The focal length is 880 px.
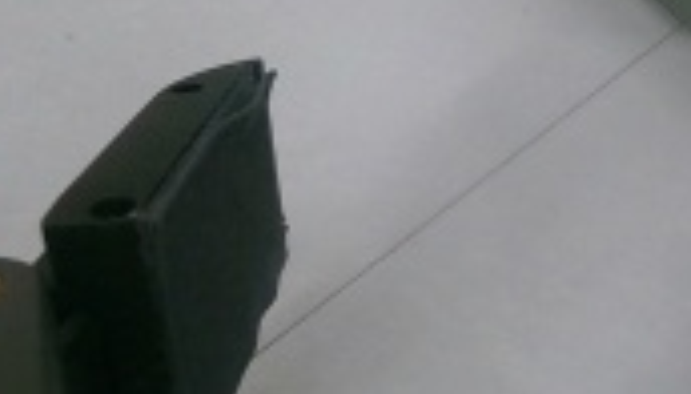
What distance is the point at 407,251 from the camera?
0.478 ft

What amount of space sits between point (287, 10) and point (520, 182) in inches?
2.09

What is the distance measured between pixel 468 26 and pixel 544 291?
0.177ft

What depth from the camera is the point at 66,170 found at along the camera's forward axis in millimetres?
146

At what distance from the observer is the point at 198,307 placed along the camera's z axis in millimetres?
87

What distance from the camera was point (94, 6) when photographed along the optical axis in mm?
160

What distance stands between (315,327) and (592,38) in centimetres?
8.0

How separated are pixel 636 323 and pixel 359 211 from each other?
5.1cm

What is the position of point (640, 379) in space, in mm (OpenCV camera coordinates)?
(49, 31, 140)

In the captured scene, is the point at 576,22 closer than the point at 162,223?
No

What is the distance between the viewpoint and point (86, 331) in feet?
0.267

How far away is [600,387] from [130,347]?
85mm

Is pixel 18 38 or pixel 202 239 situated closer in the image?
pixel 202 239

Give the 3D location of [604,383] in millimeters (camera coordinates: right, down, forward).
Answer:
(43, 31, 139)

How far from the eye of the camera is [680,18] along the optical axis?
0.168 m

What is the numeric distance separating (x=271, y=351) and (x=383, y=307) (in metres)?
0.019

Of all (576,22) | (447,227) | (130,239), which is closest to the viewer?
(130,239)

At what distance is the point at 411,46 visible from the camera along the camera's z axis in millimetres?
163

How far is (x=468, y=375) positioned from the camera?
0.138 m

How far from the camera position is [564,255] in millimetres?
148

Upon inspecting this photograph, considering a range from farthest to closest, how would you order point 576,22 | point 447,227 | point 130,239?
1. point 576,22
2. point 447,227
3. point 130,239

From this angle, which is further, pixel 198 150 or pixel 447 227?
pixel 447 227

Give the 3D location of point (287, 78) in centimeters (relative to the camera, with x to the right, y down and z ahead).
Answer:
(-1.0, -2.1, 15.7)
